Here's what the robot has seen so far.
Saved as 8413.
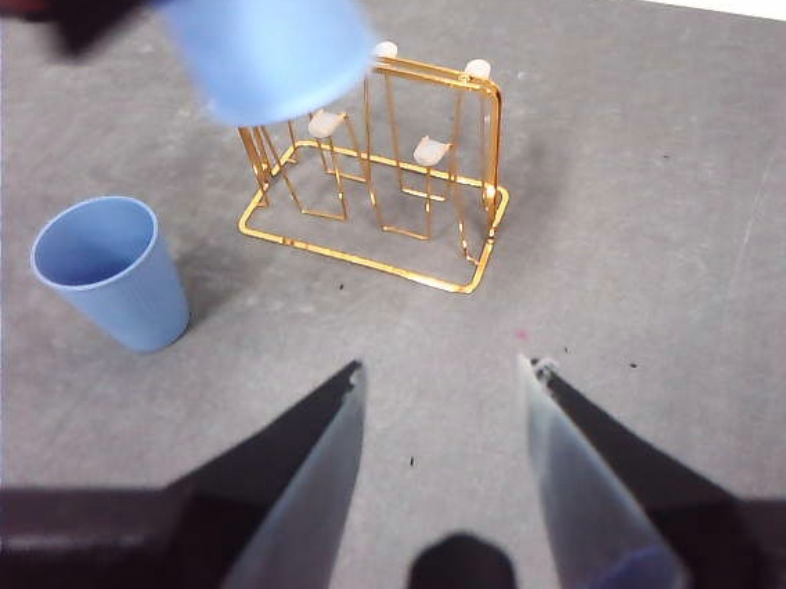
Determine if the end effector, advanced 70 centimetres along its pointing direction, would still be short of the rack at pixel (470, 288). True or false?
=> False.
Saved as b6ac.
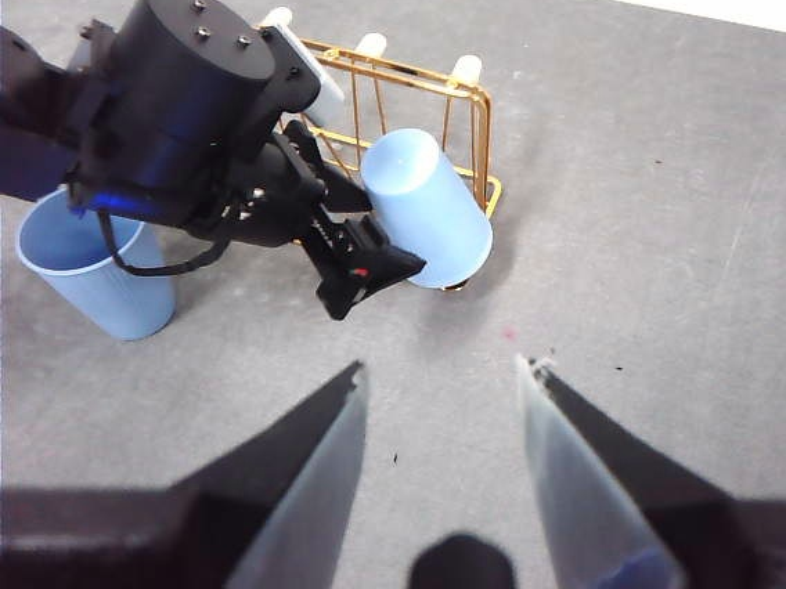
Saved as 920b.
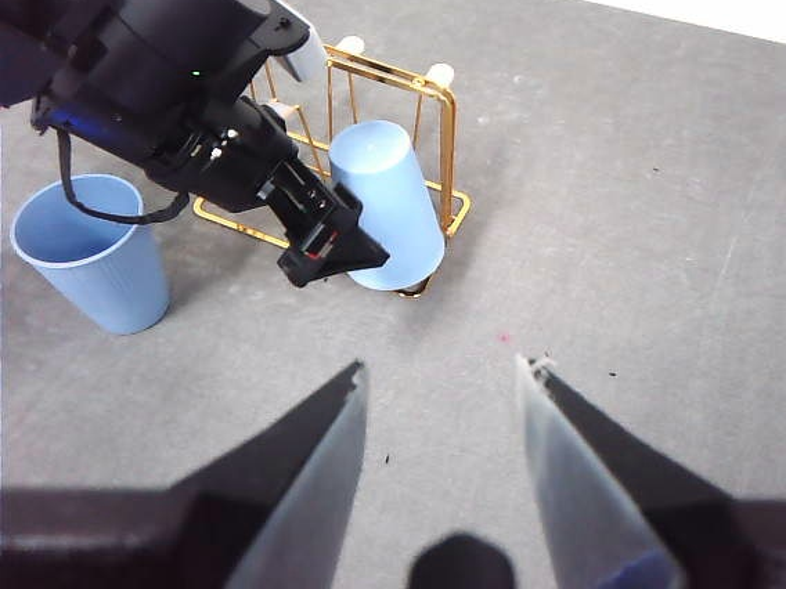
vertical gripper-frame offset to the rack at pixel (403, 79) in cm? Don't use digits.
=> Up three centimetres.
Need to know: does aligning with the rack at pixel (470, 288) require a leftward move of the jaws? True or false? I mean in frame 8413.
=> False.
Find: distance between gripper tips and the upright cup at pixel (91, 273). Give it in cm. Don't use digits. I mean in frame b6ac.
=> Thirty-five centimetres.
